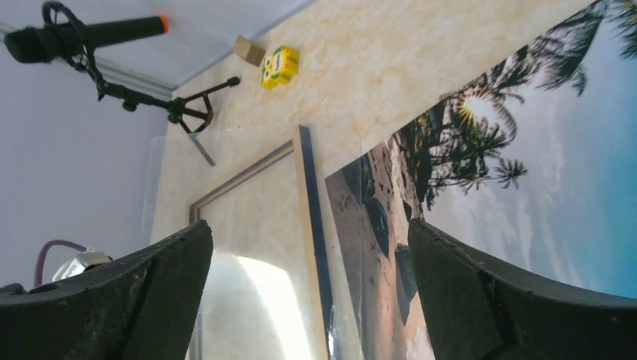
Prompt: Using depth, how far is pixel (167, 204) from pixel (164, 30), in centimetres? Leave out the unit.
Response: 37.4

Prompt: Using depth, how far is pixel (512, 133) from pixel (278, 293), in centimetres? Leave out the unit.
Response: 32.8

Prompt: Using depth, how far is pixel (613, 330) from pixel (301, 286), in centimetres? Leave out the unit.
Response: 37.2

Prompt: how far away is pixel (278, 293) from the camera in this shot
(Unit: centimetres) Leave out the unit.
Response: 42.9

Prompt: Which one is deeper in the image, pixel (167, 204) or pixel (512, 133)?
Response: pixel (167, 204)

